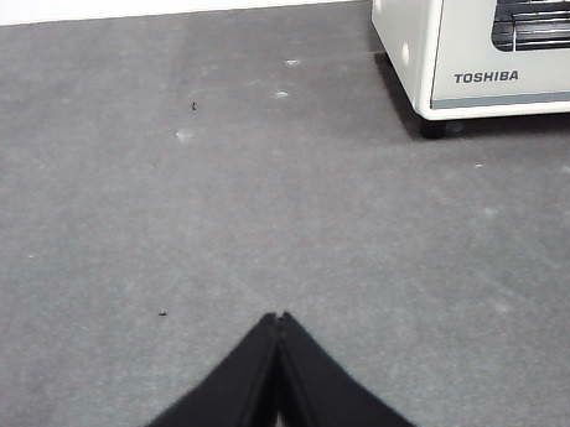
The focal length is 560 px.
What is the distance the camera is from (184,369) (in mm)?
252

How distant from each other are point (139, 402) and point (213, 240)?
0.111 meters

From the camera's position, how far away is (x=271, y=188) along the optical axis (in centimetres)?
36.8

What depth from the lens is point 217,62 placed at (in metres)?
0.553

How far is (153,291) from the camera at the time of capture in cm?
29.3

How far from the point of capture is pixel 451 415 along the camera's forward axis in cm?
22.9

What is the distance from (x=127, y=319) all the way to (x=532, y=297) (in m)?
0.200

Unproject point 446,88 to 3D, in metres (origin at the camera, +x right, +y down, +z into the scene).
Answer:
(0.106, -0.082, 0.371)

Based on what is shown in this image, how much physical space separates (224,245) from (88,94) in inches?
10.25

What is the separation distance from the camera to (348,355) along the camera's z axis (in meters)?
0.255

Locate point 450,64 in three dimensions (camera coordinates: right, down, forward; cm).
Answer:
(10.5, -9.5, 36.2)

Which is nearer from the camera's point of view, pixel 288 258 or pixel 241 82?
pixel 288 258

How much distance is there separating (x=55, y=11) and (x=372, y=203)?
1.715 ft

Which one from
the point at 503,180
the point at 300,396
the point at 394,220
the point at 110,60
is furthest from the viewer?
the point at 110,60

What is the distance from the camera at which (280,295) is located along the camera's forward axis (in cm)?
28.8

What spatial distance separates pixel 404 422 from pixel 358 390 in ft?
0.039

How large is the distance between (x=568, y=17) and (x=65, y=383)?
34.8cm

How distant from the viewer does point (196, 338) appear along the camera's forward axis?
26.6 centimetres

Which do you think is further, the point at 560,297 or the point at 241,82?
the point at 241,82

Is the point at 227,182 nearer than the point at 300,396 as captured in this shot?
No

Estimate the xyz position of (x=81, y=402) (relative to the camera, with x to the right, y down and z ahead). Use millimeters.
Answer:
(-87, 81, 240)

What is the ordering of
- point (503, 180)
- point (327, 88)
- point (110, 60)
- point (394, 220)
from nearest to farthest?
point (394, 220), point (503, 180), point (327, 88), point (110, 60)

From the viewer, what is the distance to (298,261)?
309mm
